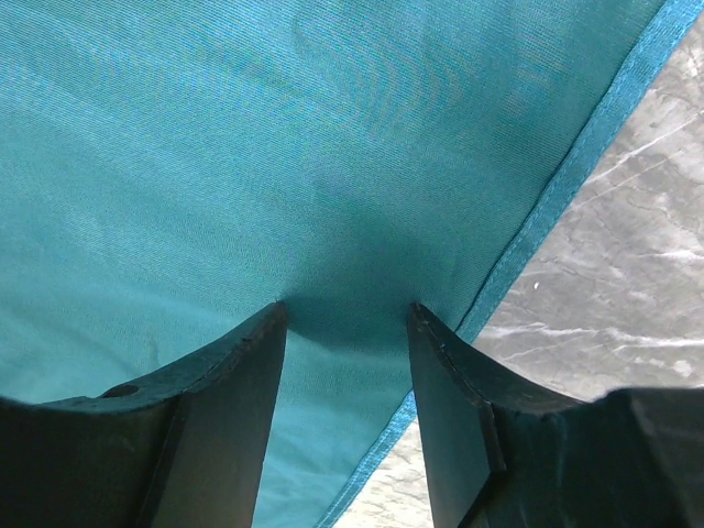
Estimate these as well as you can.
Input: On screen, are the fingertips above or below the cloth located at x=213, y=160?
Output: below
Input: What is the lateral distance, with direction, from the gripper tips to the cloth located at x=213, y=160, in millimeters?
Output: 38 to the left
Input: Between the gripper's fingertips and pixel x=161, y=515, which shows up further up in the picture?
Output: the gripper's fingertips
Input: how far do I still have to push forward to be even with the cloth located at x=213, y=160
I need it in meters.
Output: 0.023
